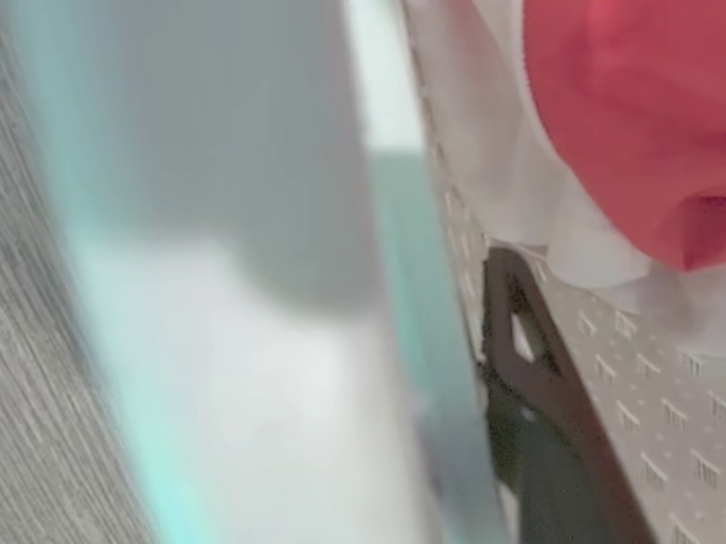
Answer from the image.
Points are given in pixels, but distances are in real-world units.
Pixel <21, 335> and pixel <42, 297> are 0.6 in apart.
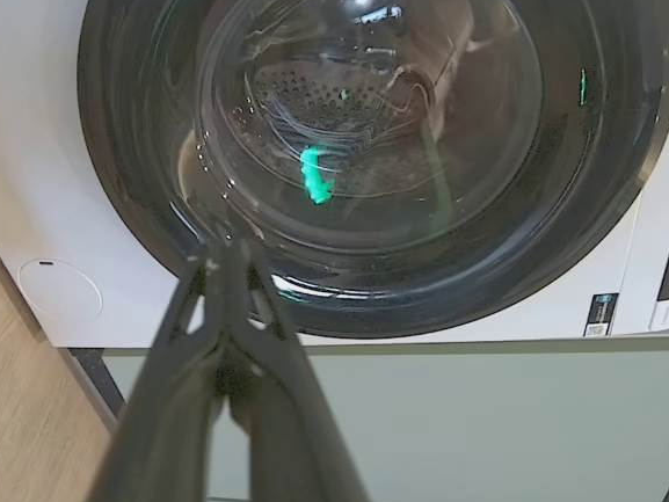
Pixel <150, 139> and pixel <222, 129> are 2.7 in apart.
